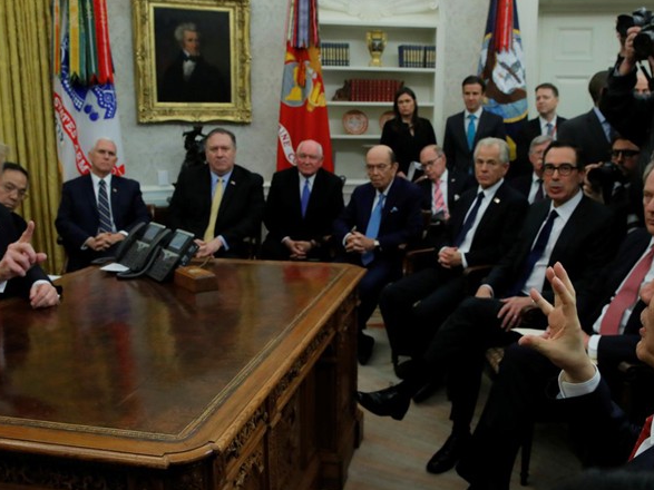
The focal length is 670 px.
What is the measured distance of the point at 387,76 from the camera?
6.39m

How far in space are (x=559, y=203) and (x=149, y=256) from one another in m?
1.96

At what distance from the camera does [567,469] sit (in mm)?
2887

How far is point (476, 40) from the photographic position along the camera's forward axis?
626cm

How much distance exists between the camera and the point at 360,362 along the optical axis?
168 inches

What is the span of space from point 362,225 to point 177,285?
2.03 m

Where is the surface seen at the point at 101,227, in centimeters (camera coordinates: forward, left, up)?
(460, 153, 12)

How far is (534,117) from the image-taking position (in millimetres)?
6127

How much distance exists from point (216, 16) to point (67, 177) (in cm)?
198

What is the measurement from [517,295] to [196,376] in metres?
2.13

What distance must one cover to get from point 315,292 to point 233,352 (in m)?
0.78

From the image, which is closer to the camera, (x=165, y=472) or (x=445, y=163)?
(x=165, y=472)

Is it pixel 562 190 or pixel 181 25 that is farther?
pixel 181 25

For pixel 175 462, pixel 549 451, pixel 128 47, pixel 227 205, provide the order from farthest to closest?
1. pixel 128 47
2. pixel 227 205
3. pixel 549 451
4. pixel 175 462

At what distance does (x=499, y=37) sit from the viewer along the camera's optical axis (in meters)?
5.81

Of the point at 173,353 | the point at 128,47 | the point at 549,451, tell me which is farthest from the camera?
the point at 128,47

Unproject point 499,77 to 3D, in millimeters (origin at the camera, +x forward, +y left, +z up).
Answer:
(5740, -1484, 1437)

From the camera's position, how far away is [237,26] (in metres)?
6.09

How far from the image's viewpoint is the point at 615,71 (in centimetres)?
298

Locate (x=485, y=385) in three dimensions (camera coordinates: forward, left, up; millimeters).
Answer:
(3972, -959, -854)

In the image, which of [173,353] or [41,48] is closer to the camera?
[173,353]

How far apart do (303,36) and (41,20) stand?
205 cm

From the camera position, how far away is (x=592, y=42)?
20.8 ft
